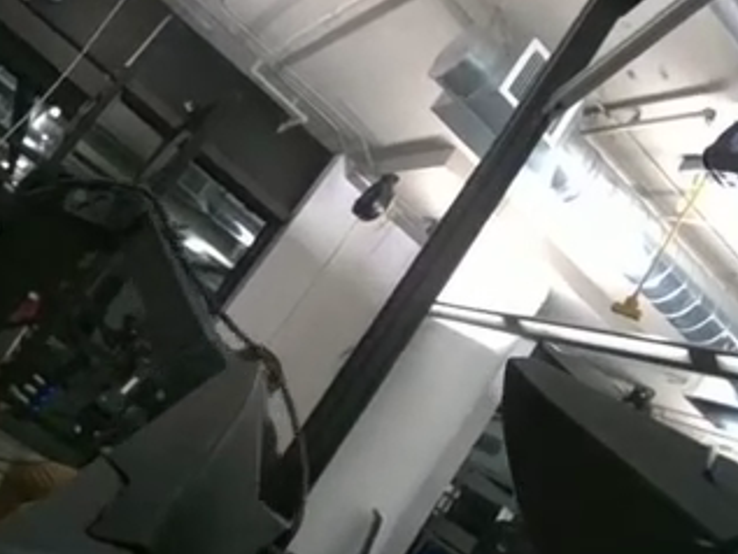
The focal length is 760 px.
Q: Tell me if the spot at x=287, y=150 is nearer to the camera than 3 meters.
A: no
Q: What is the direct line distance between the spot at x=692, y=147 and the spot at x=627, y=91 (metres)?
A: 0.36 meters
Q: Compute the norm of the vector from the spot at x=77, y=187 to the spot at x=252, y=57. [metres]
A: 4.49 meters
